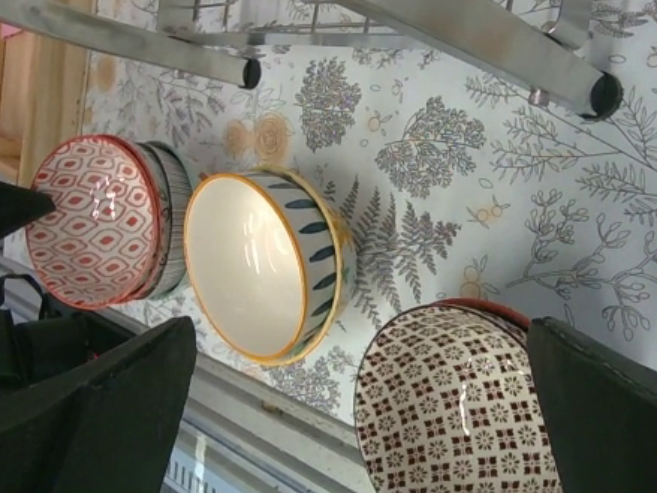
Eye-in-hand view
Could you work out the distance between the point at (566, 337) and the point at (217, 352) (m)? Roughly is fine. My estimate is 0.40 metres.
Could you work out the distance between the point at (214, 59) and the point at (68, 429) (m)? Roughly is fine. My estimate is 0.37 metres.
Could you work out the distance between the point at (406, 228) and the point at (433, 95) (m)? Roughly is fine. My estimate is 0.08 metres.
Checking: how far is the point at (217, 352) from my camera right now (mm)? Roughly 488 millimetres.
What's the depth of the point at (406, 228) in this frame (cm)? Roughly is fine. I'd say 36 centimetres.
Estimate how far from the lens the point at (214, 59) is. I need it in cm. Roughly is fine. It's about 42 centimetres away.
